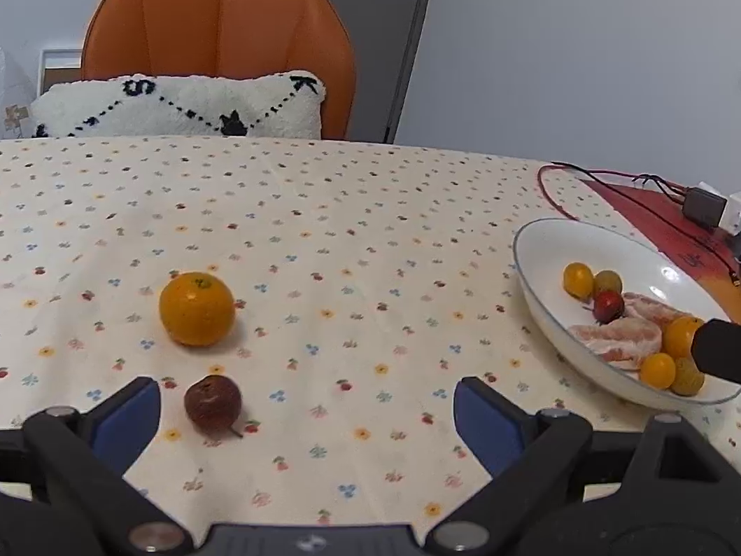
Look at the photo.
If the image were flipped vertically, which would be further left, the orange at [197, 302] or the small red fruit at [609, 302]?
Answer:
the orange
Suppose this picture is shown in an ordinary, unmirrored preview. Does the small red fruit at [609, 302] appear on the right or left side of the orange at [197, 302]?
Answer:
right
